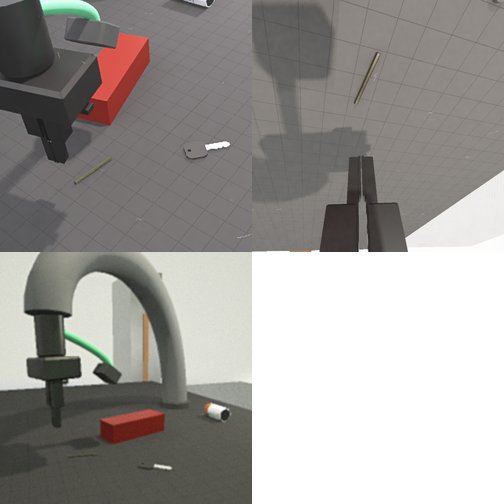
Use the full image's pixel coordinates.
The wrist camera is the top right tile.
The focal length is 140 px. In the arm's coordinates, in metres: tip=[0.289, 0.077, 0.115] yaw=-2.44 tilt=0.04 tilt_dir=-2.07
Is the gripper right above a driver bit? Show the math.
Driver bit: at (367, 77)
Going straight down, the gripper lands at: (357, 116)
Gap right in the picture ≈ 0.009 m
Gap up in the picture ≈ 0.045 m
Picture right, in the arm's axes = (cos(yaw), sin(yaw)) = (cos(-2.44), sin(-2.44)) = (-0.764, -0.645)
Picture up, in the arm's axes = (-sin(yaw), cos(yaw)) = (0.645, -0.764)
Move = gap right * picture right + gap up * picture up = 0.009 * (-0.764, -0.645) + 0.045 * (0.645, -0.764) = (0.022, -0.040) m
Goal = tip + move = (0.289, 0.077) + (0.022, -0.040) = (0.311, 0.037) m
Distance to move = sqrt(0.022^2 + (-0.040)^2) = 0.046 m
Lined up (within 0.02 m)? 0.046 >= 0.02, so no
